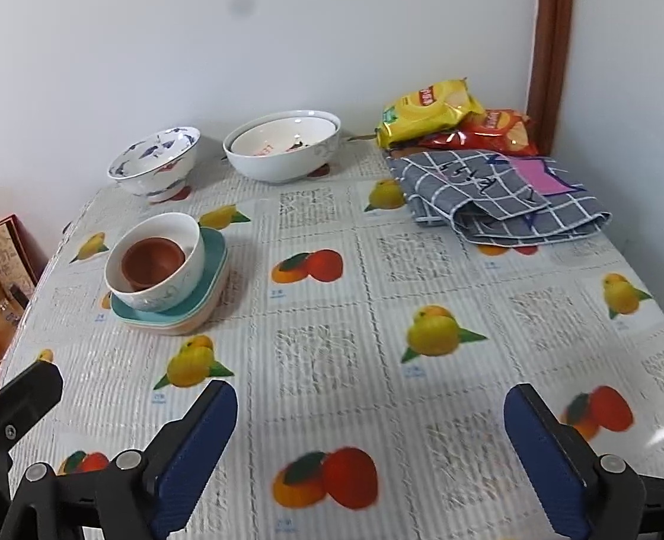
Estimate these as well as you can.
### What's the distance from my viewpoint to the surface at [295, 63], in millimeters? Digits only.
591

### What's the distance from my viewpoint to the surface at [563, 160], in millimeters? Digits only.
632

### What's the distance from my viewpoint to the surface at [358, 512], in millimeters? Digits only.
228

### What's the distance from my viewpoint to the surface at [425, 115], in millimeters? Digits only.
543

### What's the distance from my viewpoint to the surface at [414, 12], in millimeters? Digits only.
534

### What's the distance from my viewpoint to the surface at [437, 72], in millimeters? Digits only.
616

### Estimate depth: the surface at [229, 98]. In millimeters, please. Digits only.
619

